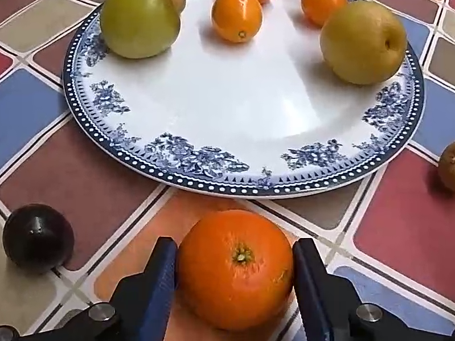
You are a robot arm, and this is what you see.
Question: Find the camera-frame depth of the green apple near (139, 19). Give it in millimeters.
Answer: 170 mm

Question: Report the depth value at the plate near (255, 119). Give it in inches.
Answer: 6.9 in

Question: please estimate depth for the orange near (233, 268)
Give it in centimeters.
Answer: 9.9 cm

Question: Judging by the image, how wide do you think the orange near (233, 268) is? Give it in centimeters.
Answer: 3.7 cm

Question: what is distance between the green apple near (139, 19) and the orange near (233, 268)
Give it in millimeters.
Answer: 137 mm

